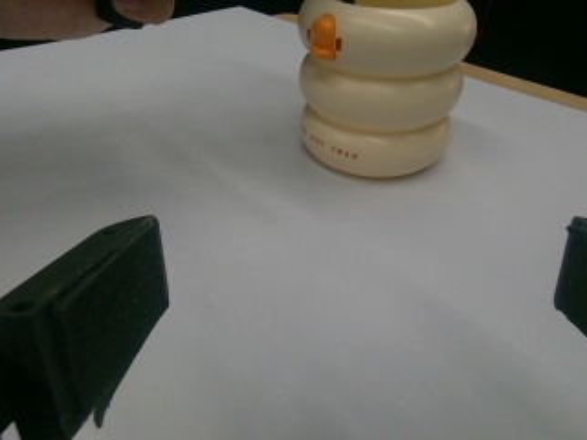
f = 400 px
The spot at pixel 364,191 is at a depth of 24.4 cm.
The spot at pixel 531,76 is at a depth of 144.4 cm.
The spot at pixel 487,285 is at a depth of 18.3 cm.
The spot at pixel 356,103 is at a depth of 21.5 cm.
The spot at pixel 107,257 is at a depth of 7.3 cm.
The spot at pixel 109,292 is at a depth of 7.1 cm.
